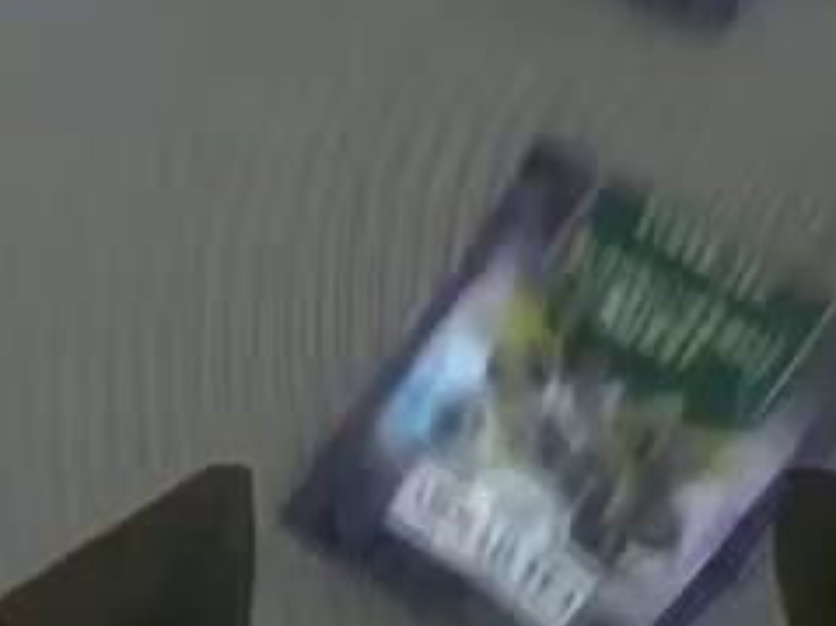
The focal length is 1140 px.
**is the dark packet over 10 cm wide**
No.

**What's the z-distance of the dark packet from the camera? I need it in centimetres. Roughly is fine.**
17 cm.

